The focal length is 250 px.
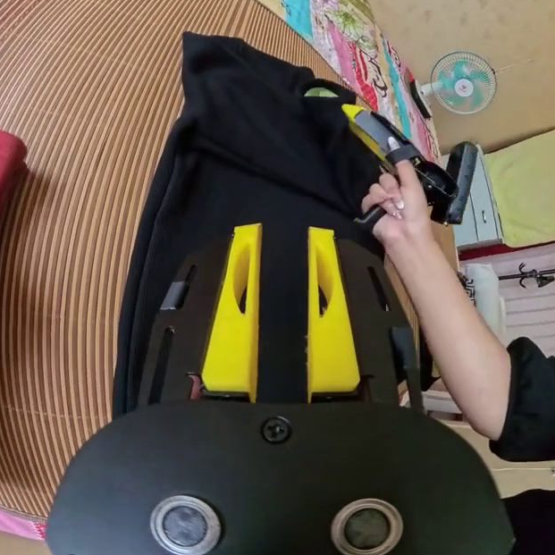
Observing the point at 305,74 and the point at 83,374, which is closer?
the point at 83,374

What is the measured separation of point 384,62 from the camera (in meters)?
0.798

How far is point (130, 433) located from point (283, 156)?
1.134 ft

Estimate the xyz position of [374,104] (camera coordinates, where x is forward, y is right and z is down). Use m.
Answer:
(0.655, 0.319, -0.557)

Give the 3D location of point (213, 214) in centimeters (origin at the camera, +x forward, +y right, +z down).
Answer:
(27.4, -7.4, -7.0)

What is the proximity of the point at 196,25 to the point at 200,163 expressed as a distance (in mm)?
247

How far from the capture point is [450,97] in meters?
0.940

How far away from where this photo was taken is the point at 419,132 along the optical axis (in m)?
0.964

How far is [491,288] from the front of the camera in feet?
2.023

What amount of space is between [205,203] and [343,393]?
252mm

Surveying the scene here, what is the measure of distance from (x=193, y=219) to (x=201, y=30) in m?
0.303

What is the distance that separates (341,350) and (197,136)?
268mm

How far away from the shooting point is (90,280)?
0.195m

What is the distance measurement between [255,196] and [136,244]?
163mm

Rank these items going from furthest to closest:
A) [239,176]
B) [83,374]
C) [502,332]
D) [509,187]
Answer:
[509,187]
[502,332]
[239,176]
[83,374]

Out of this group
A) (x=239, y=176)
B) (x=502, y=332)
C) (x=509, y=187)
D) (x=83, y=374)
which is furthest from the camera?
(x=509, y=187)

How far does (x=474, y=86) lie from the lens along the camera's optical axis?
80.5cm

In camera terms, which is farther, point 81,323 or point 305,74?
point 305,74

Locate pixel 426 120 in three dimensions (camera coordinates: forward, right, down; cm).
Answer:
(110.2, 87.1, -87.7)

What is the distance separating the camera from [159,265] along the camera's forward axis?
229 millimetres

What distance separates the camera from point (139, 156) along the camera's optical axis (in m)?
0.219

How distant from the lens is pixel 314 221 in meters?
0.383

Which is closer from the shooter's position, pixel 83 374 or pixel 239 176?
pixel 83 374
